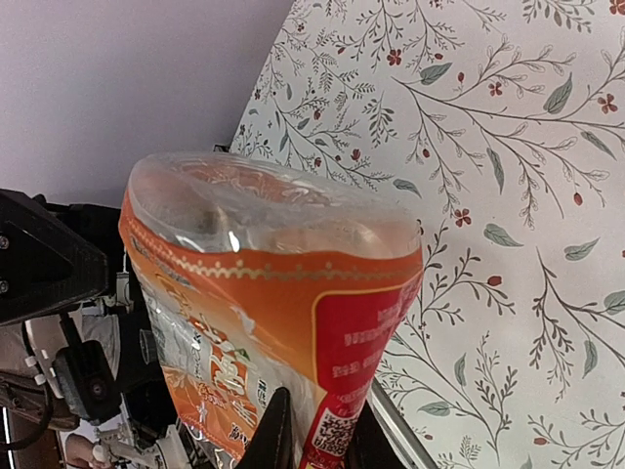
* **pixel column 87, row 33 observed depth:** 332 millimeters.
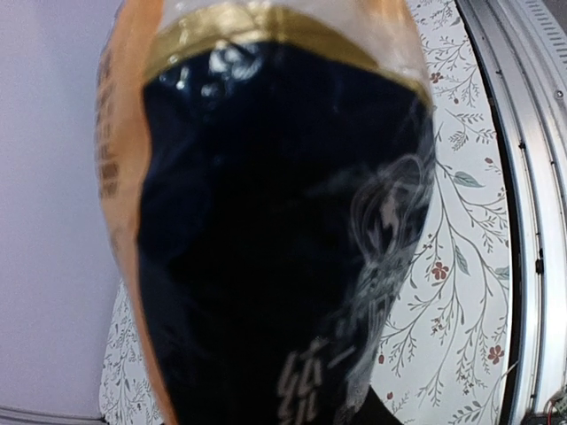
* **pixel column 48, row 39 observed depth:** 494 millimeters.
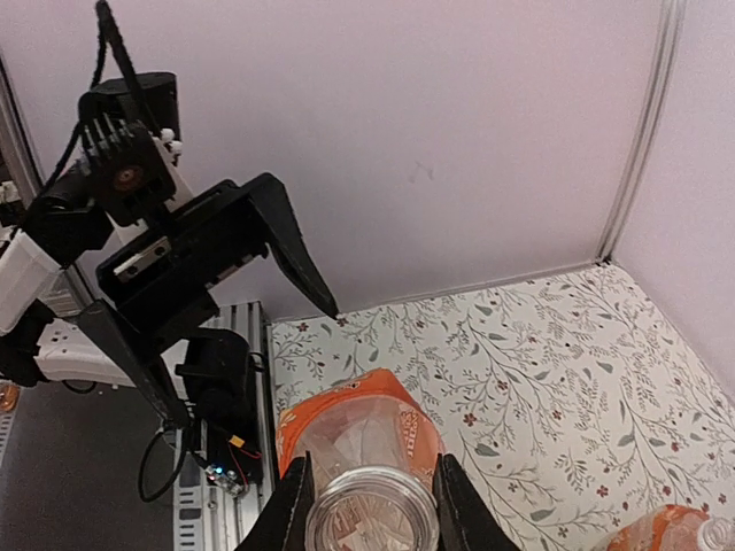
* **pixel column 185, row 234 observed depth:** 194 millimeters.
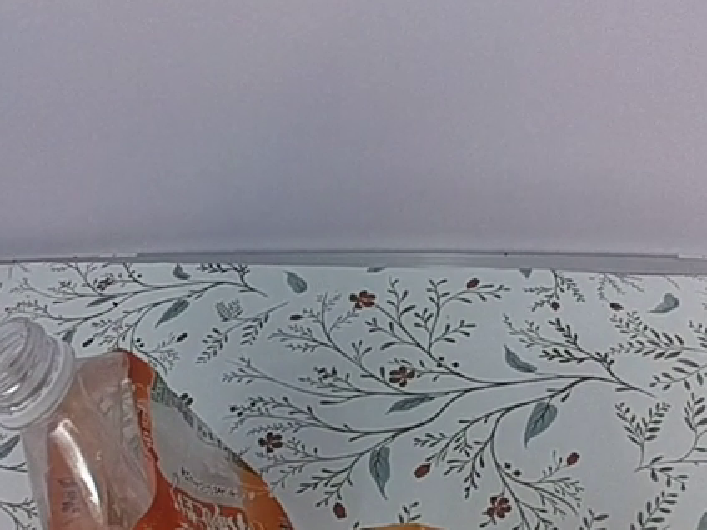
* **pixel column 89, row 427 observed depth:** 148 millimeters.
